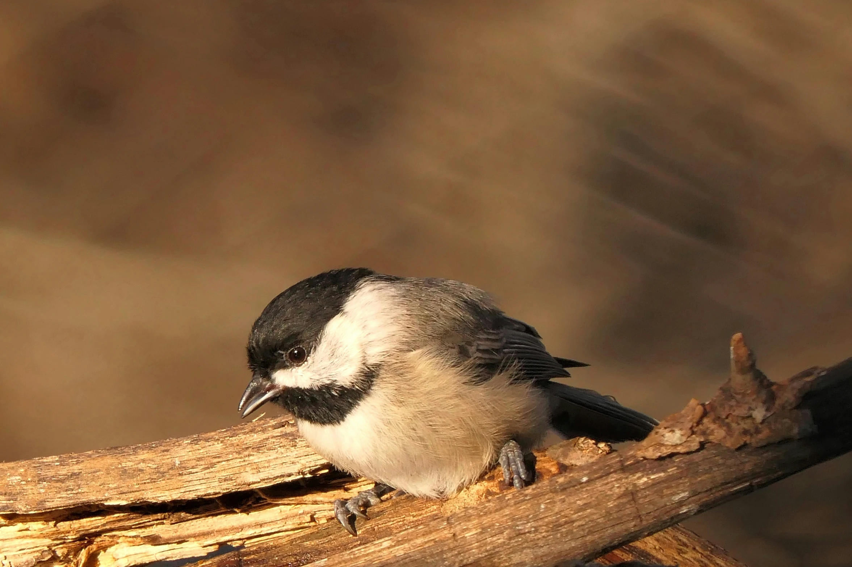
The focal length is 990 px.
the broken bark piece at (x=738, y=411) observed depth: 23.7 centimeters
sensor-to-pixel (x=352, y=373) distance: 29.2 centimeters
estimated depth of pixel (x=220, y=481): 30.9 centimeters
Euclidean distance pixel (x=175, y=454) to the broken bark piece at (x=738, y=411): 17.2 centimeters
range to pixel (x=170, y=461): 31.0 centimeters
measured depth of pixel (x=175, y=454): 31.1 centimeters
